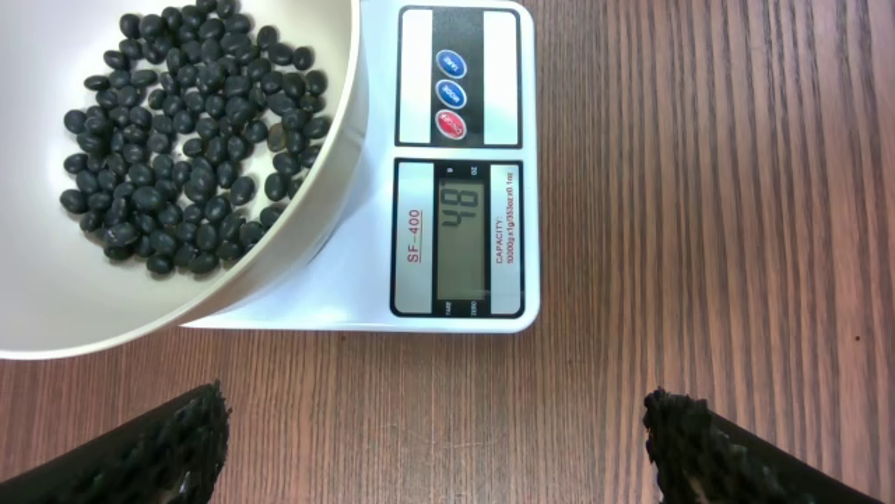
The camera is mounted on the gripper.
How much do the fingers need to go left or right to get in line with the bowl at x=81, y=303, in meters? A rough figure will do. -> Left by 0.13 m
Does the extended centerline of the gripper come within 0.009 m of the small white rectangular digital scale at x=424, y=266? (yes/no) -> No
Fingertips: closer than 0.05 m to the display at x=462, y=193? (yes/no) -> No
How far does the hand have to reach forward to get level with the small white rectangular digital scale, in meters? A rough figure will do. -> 0.10 m
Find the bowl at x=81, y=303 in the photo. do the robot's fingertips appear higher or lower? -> Lower
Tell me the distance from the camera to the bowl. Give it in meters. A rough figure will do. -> 0.16 m
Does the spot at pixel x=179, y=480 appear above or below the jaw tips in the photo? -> Below
